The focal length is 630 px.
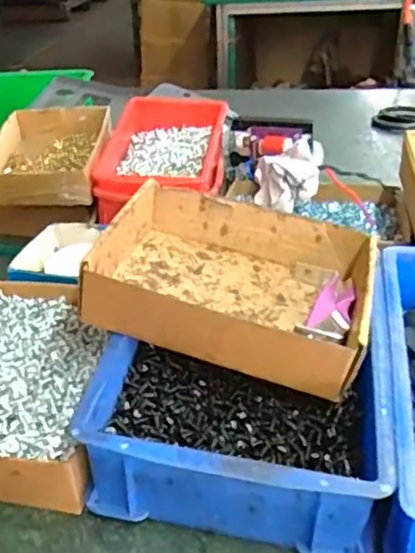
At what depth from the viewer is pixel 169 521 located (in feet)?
1.444

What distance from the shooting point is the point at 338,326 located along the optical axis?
49.9 centimetres

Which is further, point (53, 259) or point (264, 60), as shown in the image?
point (264, 60)

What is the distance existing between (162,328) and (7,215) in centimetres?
42.8

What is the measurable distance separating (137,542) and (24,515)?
0.289 ft

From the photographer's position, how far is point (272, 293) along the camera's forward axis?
57.3cm

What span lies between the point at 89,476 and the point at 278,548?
13.7 cm

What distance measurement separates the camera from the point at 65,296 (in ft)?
2.016

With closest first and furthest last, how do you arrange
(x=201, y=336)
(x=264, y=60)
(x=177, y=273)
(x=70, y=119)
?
(x=201, y=336), (x=177, y=273), (x=70, y=119), (x=264, y=60)

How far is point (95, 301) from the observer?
0.473 meters

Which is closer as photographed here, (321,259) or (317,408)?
(317,408)

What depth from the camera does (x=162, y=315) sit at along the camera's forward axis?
469mm

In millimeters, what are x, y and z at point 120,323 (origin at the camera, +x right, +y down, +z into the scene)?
(-67, 36, 482)

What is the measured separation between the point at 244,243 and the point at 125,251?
12.1 cm

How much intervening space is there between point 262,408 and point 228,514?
0.092 m

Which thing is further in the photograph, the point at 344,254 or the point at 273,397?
the point at 344,254

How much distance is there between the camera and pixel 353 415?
47.3cm

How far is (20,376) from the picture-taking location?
0.545 metres

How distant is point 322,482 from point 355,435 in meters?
0.091

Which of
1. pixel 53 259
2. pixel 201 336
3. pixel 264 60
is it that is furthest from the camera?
pixel 264 60

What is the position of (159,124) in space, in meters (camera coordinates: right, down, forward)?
(-0.066, -0.205, 0.857)

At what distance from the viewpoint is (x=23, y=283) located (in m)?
0.623

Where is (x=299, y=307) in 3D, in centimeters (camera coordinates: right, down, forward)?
(7.9, 2.7, 55.9)
